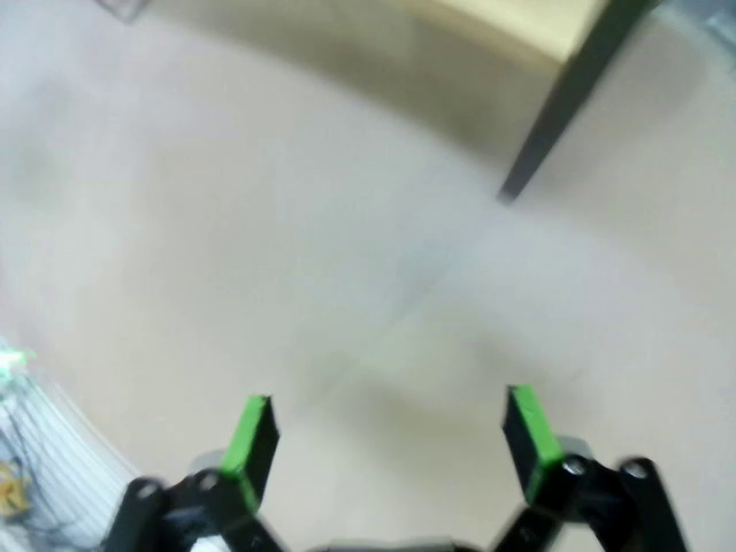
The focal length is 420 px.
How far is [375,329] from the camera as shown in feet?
0.888

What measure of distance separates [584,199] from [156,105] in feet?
1.136

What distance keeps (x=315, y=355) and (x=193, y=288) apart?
0.109m

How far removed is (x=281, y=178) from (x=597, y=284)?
22.8 cm

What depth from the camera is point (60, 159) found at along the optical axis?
12.86 inches

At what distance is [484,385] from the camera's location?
25.7 cm

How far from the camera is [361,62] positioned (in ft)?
0.893

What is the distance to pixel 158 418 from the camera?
30.7 cm

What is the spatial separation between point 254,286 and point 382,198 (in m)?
0.109

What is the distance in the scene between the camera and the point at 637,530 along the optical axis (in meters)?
0.071

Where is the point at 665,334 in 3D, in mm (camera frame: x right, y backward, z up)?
(204, -232, -35)

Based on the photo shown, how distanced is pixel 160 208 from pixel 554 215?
29.5cm

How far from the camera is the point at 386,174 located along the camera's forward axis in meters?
0.269

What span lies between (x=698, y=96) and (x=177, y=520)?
0.399 m

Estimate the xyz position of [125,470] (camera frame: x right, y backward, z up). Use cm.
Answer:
(-23.1, -31.7, -17.8)

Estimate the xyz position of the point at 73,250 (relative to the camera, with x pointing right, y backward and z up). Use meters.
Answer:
(-0.282, -0.323, 0.032)

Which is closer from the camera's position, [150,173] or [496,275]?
[496,275]

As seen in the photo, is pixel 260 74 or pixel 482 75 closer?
pixel 482 75

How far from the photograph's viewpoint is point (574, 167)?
24.6 centimetres

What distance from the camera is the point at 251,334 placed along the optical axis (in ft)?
0.943

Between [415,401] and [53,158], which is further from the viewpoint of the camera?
[53,158]
